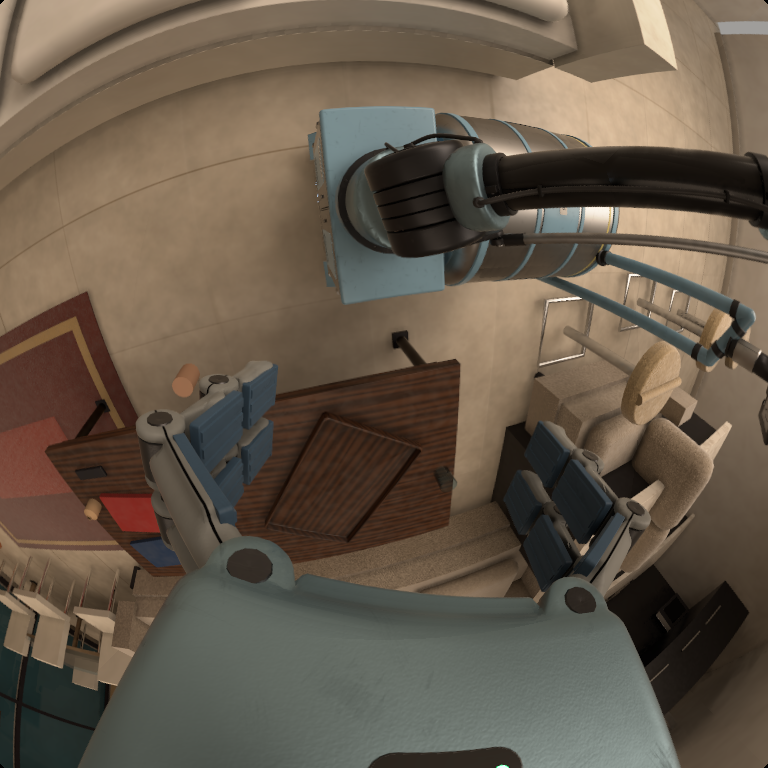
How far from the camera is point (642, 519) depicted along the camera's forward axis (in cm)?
7.3

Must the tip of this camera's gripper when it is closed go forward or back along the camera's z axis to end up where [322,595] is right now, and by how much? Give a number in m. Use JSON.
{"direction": "back", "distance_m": 0.102}

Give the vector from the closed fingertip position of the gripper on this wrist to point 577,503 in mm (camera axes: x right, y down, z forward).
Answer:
(60, 16, -51)

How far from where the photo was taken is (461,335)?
1457mm

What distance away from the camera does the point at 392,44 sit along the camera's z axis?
61.9 cm

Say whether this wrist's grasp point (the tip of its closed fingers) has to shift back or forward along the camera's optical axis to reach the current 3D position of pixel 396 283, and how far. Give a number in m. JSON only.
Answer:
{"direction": "forward", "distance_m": 0.495}

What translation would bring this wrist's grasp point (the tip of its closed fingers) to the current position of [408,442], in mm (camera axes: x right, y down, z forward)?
(74, 171, 935)

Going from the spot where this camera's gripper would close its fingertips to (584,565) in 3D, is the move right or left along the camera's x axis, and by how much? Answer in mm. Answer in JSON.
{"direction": "right", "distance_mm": 40}

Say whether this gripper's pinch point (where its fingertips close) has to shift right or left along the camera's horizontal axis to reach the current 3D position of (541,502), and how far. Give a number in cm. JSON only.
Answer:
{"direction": "right", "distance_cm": 6.1}

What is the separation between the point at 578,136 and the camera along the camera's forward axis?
1.06 metres

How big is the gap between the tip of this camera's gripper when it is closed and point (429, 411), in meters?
0.94

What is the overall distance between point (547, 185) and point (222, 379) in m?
0.33

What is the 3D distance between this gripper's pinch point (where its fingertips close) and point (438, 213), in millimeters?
292

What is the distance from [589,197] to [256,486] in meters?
1.18

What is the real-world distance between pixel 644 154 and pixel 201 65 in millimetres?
1121

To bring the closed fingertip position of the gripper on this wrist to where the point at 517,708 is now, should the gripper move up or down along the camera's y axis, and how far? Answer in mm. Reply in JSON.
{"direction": "down", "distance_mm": 18}

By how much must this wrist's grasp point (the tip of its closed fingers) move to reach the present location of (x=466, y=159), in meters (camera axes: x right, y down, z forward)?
(0.079, -0.262, 0.132)

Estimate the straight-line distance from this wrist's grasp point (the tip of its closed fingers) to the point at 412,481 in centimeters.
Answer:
114.8

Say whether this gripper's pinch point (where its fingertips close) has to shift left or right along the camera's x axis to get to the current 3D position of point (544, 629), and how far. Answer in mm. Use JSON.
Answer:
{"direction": "right", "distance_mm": 19}

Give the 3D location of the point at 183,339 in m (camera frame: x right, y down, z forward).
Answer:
(-0.806, -0.179, 1.131)
